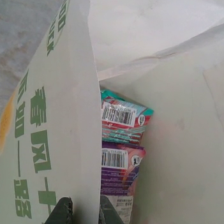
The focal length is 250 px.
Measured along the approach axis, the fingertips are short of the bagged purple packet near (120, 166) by 4.6 in.
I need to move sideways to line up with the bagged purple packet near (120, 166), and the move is 1.4 in right.
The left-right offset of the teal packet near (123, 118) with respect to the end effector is 1.6 in right.
